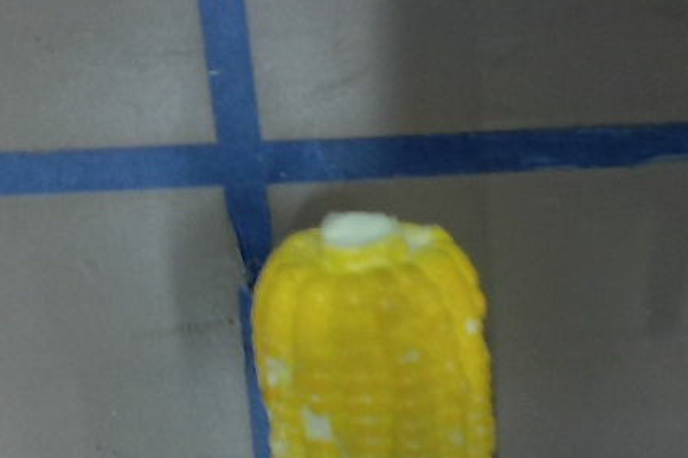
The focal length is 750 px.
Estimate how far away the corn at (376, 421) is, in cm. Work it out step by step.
Physical size ~ 4.5 cm
Endpoints: (270, 429), (492, 414)
Apparent size = sqrt((492 - 270)**2 + (429 - 414)**2) = 223 px
Depth = focal length * physical size / apparent size = 750 * 4.5 / 223 = 15.1 cm
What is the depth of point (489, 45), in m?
0.168
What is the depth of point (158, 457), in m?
0.194
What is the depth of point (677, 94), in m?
0.174
